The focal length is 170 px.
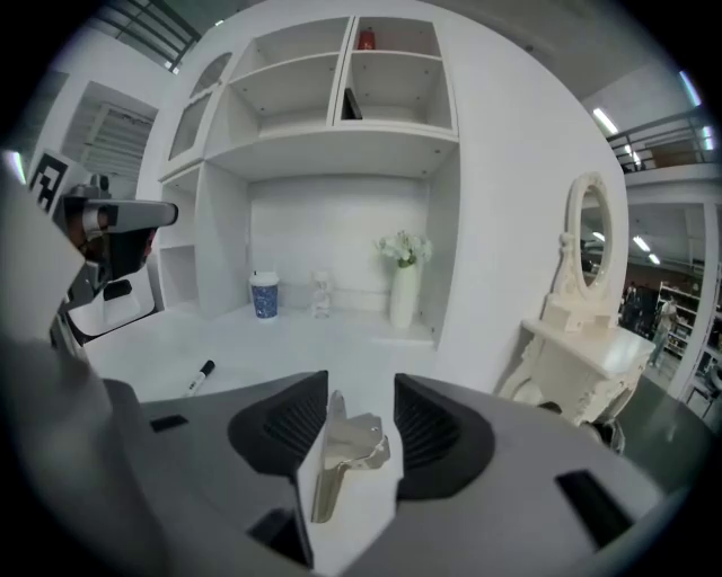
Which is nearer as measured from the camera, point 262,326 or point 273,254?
point 262,326

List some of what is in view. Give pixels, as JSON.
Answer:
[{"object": "silver metal clip", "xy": [343, 450]}]

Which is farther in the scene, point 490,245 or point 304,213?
point 304,213

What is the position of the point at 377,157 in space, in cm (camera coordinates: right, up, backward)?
(3.8, 36.9, -39.9)

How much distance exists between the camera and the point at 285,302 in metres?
0.63

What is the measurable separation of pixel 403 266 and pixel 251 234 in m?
0.60

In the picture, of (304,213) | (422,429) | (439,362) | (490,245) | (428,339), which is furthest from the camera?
(304,213)

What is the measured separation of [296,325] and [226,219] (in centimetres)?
43.9

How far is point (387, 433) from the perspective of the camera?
0.18 meters

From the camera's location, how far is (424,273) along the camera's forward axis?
542mm

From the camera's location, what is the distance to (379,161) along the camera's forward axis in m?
0.42

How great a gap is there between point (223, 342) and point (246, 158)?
0.51 meters

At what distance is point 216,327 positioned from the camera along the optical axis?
0.40 metres

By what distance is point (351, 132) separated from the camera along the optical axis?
0.965 ft

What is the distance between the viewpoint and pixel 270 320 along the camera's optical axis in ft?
1.59

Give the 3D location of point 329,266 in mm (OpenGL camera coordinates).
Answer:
(-123, 85, -606)

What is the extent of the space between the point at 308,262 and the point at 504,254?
0.71 metres

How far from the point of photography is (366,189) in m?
0.54
